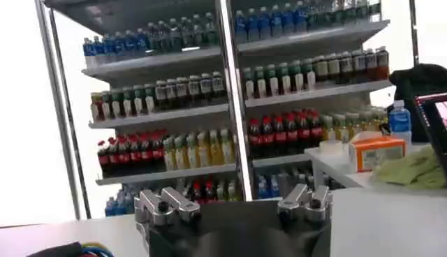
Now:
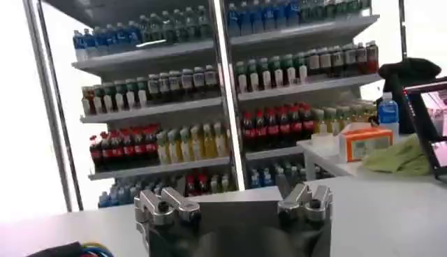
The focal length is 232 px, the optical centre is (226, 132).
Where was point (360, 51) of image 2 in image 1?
[370, 57]
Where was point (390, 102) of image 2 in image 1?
[401, 110]
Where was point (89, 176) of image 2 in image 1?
[97, 181]
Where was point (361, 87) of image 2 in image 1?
[371, 93]
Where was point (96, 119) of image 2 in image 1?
[104, 125]
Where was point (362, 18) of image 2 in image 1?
[371, 24]
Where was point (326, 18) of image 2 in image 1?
[335, 24]
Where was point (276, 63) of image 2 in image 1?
[284, 70]
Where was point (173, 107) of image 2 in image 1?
[180, 114]
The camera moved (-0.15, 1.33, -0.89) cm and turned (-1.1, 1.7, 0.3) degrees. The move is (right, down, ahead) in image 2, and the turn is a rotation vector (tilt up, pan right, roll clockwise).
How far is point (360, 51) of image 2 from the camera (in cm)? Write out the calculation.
In image 1: (370, 57)
Lens distortion: small
Corrected for the turn = (370, 57) rotated by (1.1, -1.7, -0.3) degrees = (361, 53)
Parallax in y = 53 - 51 = 2 px, too small to triangulate
Depth ≈ 135.2 cm
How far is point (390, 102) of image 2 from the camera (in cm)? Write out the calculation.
In image 1: (401, 110)
Lens distortion: small
Corrected for the turn = (401, 110) rotated by (1.1, -1.7, -0.3) degrees = (391, 105)
Parallax in y = 105 - 102 = 3 px, too small to triangulate
Depth ≈ 86.9 cm
